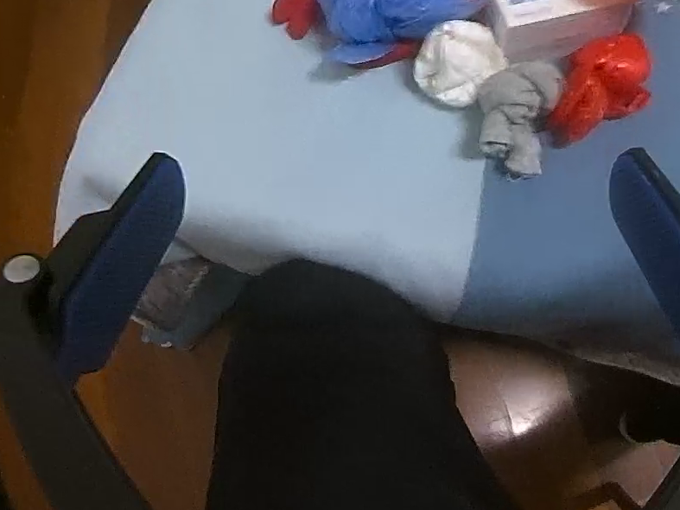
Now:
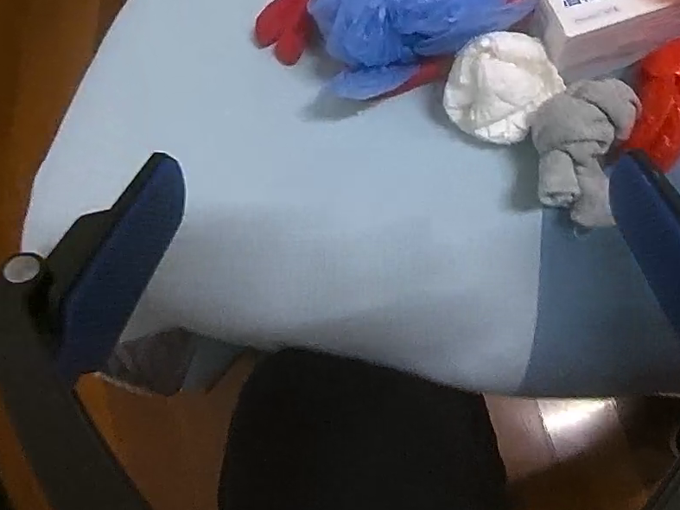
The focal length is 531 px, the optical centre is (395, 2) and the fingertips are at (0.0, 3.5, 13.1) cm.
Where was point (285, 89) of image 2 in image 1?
[292, 58]
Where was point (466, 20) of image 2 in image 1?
[433, 10]
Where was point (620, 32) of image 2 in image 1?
[554, 27]
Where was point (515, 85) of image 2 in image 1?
[467, 61]
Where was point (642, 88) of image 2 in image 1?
[570, 72]
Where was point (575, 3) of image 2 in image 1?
[518, 2]
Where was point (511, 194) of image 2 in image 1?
[462, 145]
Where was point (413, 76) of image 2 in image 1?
[392, 51]
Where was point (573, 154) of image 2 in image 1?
[508, 115]
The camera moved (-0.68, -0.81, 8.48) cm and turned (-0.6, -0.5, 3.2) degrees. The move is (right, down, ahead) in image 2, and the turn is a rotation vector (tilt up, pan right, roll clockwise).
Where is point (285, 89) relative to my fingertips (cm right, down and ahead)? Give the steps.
Same point in image 1: (292, 58)
Lens distortion: small
With the camera's turn undone = (292, 58) rotated by (0.6, 0.5, -3.2) degrees = (300, 58)
Parallax in y = 58 - 89 = -31 px
Pixels from centre = 58 - 2 = 56 px
Depth = (focal length × move down - pixels from centre × move ahead) / parallax = (531 × (-0.81) - 56 × 8.48) / (-31) = (-430.11 - 474.88) / (-31) = -904.99 / (-31) = 29.2 cm
Right of the camera ≈ -6.2 cm
Down from the camera ≈ 4.9 cm
From the fingertips = (right, down, depth) - fingertips = (-6.2, 4.9, 29.2) - (0.0, 3.5, 13.1) = (-6.2, 1.4, 16.1) cm
Would the fingertips close on that exact spot? no
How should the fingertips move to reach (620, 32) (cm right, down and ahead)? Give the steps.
Same point in image 1: (554, 27)
Lens distortion: too large to triangulate
Depth by eye ≈ 25.1 cm
Right of the camera ≈ 11.4 cm
Down from the camera ≈ 1.5 cm
From the fingertips = (right, down, depth) - fingertips = (11.4, 1.5, 25.1) - (0.0, 3.5, 13.1) = (11.4, -2.0, 12.0) cm
Would the fingertips close on that exact spot? no
